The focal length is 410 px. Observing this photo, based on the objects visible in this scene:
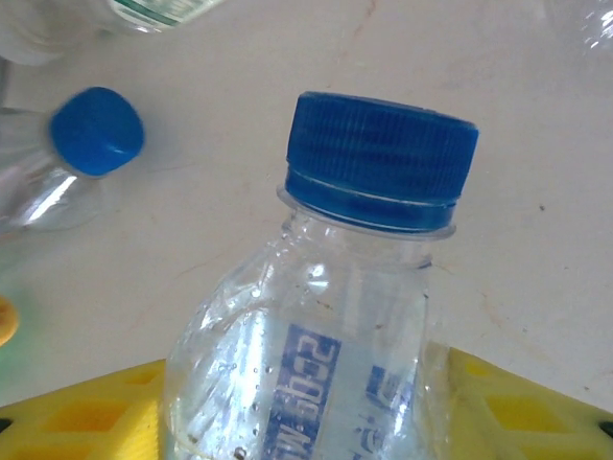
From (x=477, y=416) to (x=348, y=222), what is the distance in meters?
0.04

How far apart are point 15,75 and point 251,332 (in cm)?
22.1

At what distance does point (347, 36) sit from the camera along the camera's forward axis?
6.00 inches

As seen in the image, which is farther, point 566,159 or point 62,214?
point 62,214

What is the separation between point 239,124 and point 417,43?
0.246 ft

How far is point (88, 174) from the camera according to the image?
161 millimetres

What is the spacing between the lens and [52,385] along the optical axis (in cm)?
22.6

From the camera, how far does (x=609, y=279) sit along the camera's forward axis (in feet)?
0.44

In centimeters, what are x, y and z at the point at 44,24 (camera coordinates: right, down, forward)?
(-10.7, -8.4, 16.2)

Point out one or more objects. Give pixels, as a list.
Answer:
- clear blue-capped bottle [359, 325]

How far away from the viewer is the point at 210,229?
0.593 ft

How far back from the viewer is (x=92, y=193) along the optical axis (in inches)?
7.06

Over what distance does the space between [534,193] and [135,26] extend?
15.5cm

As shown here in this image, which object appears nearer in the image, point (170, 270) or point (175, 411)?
point (175, 411)

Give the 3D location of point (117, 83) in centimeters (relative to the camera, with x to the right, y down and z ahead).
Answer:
(-8.9, -6.9, 18.9)

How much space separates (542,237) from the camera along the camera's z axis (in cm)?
13.9

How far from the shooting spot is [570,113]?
5.20 inches

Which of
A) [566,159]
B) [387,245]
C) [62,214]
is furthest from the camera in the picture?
[62,214]
